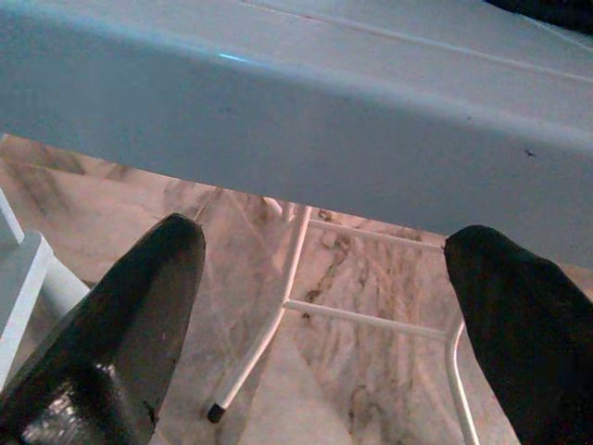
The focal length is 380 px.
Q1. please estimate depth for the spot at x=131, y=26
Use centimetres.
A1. 8.1 cm

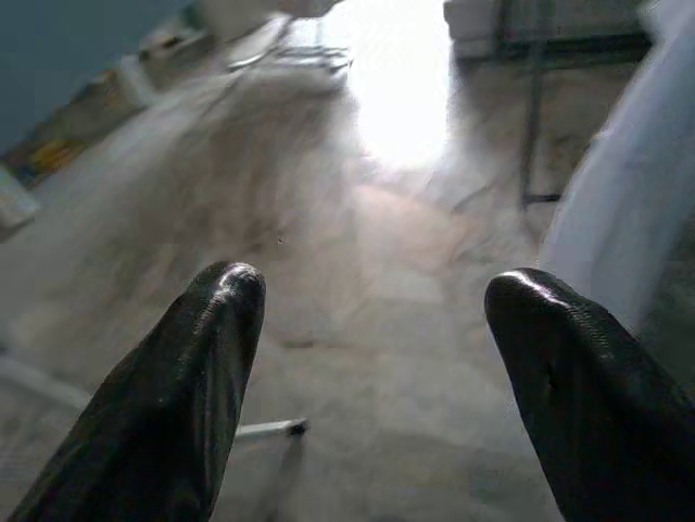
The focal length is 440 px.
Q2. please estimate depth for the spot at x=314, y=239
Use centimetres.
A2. 106.3 cm

